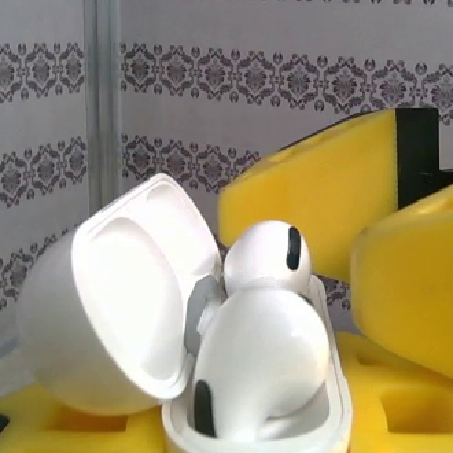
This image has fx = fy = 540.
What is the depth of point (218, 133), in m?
0.750
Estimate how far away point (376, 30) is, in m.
0.637
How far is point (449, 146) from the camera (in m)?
0.633
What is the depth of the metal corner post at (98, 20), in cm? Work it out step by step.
Physical size ≈ 4.6 cm
Edge pixels: (83, 20), (116, 20)
Size in the image = 116 - 83 = 33 px
Distance = focal length × physical size / size in the image = 540 × 4.6 / 33 = 75.3 cm
